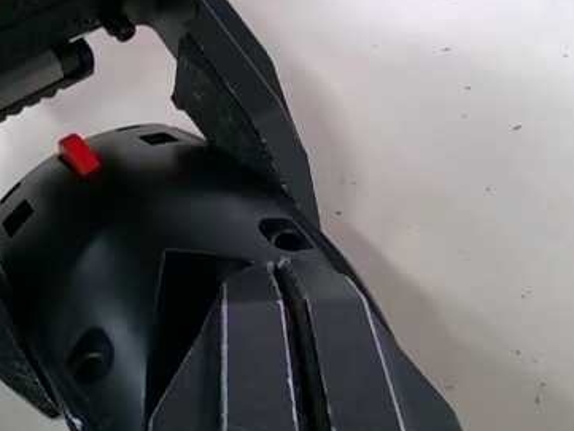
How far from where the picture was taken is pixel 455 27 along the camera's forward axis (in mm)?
195

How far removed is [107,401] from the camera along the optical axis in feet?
0.325

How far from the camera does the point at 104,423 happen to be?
0.321 ft

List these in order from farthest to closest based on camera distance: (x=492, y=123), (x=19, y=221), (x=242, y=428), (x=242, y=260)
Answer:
1. (x=492, y=123)
2. (x=19, y=221)
3. (x=242, y=260)
4. (x=242, y=428)

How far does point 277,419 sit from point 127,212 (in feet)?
0.222

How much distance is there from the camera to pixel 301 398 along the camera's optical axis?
64 mm

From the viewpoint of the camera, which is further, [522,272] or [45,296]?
[522,272]

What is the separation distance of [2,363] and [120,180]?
42 mm

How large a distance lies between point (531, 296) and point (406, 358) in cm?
7.2

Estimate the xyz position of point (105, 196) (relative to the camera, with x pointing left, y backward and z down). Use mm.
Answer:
(36, -122, -4)

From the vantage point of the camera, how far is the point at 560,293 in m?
0.135

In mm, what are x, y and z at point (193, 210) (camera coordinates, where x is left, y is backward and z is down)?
(18, -117, -1)

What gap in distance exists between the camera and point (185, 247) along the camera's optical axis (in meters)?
0.111

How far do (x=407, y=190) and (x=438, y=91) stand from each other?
0.123ft

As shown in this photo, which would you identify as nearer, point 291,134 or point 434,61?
point 291,134

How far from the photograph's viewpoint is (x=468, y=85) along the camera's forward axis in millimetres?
178

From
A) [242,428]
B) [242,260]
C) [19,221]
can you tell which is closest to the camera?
[242,428]

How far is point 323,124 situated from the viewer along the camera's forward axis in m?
0.173

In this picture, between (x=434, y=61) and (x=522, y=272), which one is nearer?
(x=522, y=272)

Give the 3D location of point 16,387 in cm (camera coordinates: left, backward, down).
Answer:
(4.8, -10.5, 3.1)

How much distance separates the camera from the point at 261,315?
0.074 metres

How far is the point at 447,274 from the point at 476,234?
13mm
